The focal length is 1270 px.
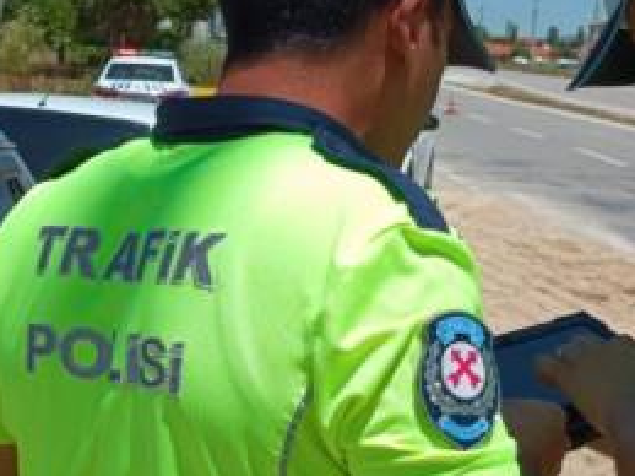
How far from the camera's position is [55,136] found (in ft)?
21.2

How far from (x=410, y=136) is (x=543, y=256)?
416 inches

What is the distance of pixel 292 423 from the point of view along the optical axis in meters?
1.16

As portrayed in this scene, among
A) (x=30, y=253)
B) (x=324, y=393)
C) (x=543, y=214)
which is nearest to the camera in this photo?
(x=324, y=393)

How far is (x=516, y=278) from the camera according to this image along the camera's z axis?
34.5 ft

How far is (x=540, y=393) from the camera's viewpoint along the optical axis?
1.62 meters

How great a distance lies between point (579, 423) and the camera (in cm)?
155

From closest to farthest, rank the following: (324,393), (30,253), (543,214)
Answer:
(324,393)
(30,253)
(543,214)

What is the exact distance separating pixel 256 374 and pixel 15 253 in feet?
1.24

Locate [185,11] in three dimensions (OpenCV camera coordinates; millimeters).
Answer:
(-6676, -11403, 64182)

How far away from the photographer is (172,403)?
3.95 feet

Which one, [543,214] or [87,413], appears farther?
[543,214]

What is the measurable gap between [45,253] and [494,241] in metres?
11.4

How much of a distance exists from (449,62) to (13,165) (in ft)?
9.54

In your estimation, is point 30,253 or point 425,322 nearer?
point 425,322

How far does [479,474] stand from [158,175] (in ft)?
1.48

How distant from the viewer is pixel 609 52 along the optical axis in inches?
72.6

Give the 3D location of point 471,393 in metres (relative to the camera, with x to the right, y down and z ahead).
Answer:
(0.14, 0.14, 1.14)

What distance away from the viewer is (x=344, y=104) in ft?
4.34

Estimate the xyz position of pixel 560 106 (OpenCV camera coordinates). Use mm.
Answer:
(8027, -4332, 42447)

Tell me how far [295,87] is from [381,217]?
20 cm

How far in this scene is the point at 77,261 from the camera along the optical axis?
132 centimetres

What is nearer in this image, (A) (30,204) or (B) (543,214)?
(A) (30,204)
